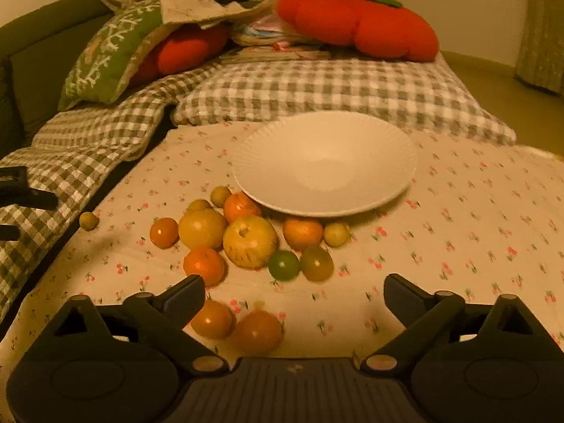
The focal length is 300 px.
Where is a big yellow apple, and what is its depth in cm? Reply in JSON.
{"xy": [250, 240], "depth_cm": 25.3}
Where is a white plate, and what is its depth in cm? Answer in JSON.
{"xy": [324, 161], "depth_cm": 37.0}
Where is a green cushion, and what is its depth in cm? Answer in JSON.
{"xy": [111, 55], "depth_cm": 45.4}
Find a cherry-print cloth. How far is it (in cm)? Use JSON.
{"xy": [474, 240], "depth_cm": 26.3}
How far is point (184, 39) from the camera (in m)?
0.563
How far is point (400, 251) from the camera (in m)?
0.264
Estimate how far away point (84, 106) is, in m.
0.587
